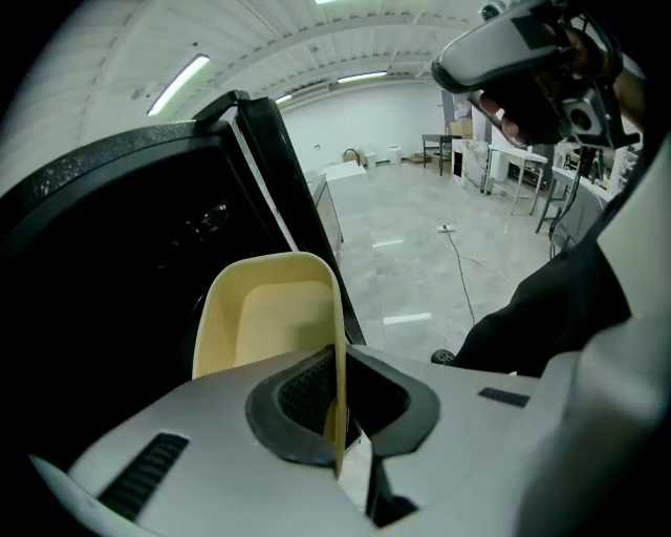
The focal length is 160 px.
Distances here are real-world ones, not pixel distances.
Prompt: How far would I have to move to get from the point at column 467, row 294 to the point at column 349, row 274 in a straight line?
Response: My estimate is 0.95 m.

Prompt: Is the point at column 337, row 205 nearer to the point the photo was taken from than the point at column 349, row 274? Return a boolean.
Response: false

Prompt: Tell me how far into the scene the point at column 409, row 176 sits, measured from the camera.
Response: About 2.99 m from the camera.

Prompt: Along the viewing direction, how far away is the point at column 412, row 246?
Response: Around 1.45 m.

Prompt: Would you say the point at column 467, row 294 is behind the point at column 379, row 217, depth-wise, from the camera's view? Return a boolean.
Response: false

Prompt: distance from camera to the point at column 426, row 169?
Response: The point at column 426, row 169 sits about 3.19 m away.

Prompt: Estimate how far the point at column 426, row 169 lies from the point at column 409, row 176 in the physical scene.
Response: The distance is about 0.76 m.

